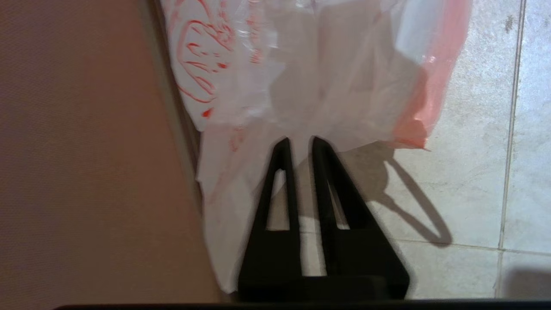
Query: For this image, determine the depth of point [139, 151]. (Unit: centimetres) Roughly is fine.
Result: About 28 cm from the camera.
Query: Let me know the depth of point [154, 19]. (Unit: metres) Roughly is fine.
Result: Maybe 0.29 m.
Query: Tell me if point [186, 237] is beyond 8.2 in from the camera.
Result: Yes.
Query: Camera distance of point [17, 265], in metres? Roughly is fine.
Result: Estimated at 0.19 m.
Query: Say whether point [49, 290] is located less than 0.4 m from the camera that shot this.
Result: Yes.
